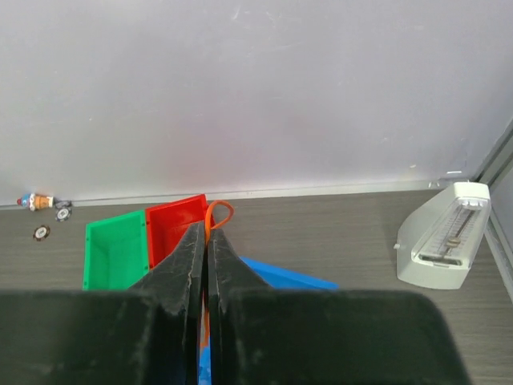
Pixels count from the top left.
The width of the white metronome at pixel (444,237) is 12cm.
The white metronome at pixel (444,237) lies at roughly 48cm from the camera.
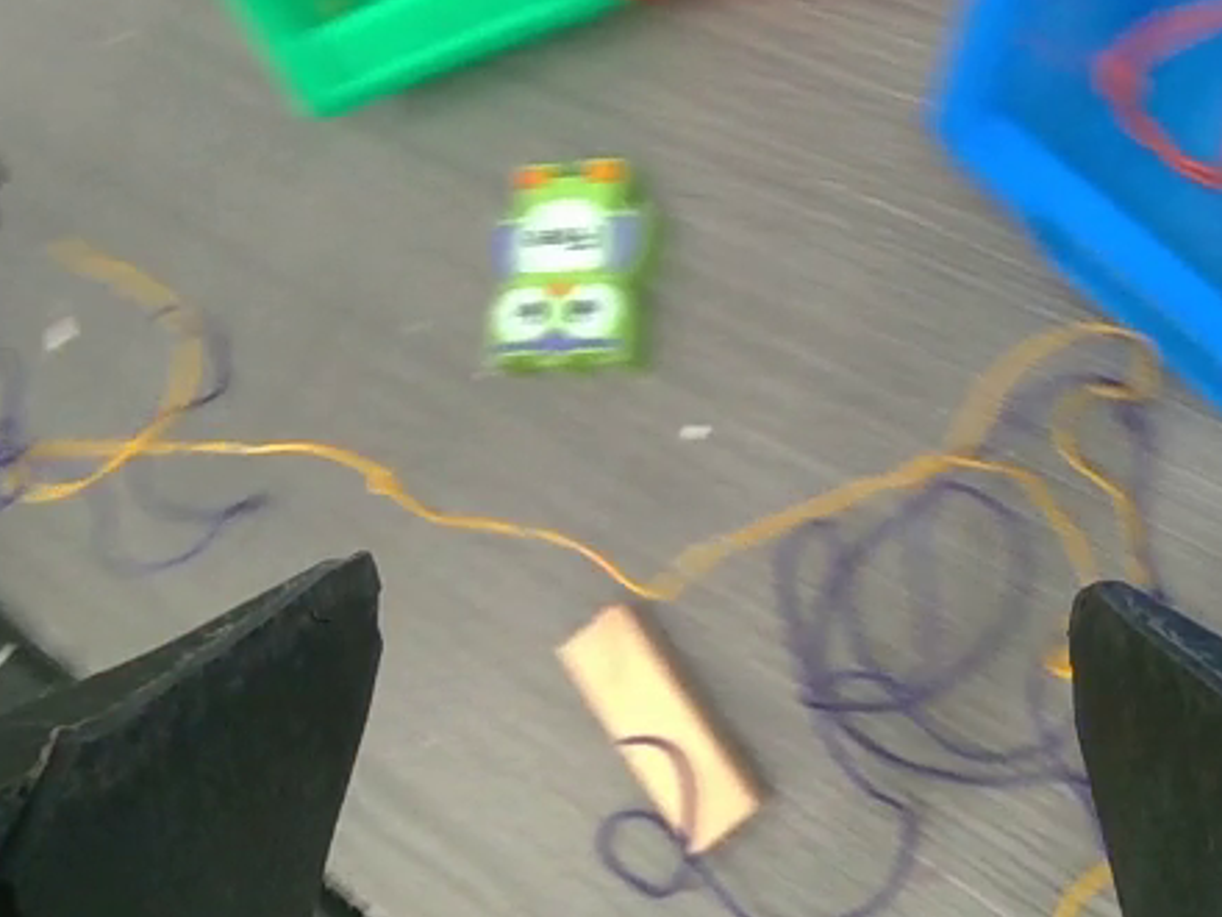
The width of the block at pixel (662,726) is 3cm.
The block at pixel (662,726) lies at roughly 36cm from the camera.
